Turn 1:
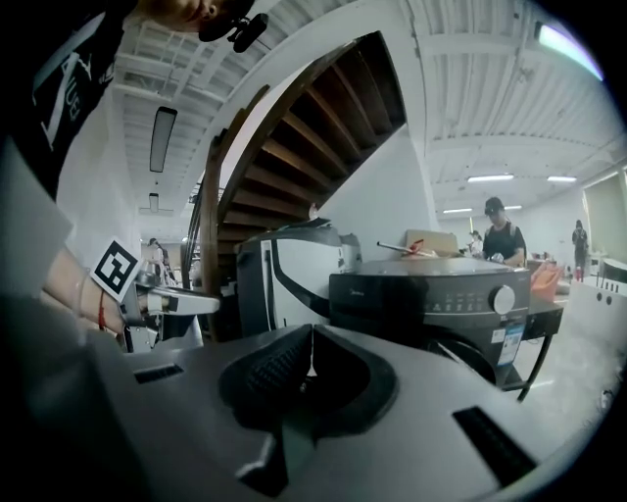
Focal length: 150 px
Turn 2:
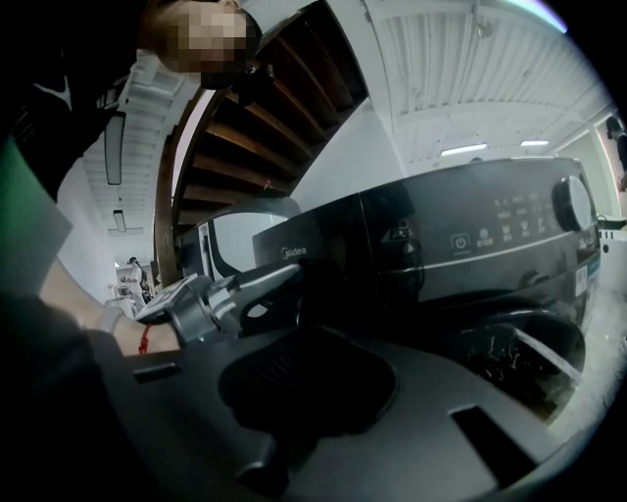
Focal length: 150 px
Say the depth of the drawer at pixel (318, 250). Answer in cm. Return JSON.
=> {"answer_cm": 17.5}
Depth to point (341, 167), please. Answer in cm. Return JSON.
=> {"answer_cm": 160.5}
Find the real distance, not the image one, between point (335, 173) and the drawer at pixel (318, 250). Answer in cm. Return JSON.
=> {"answer_cm": 176.9}
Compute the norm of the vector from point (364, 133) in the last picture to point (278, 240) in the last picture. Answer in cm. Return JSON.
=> {"answer_cm": 199.8}
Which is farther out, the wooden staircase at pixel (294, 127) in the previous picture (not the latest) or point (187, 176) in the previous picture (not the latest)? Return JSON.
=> {"answer": "point (187, 176) in the previous picture (not the latest)"}
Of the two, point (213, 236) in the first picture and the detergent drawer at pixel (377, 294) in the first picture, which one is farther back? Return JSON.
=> {"answer": "point (213, 236) in the first picture"}
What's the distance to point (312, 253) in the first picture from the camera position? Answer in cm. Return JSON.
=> {"answer_cm": 74.1}
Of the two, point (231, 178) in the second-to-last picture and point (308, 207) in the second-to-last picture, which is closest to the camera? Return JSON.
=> {"answer": "point (231, 178) in the second-to-last picture"}
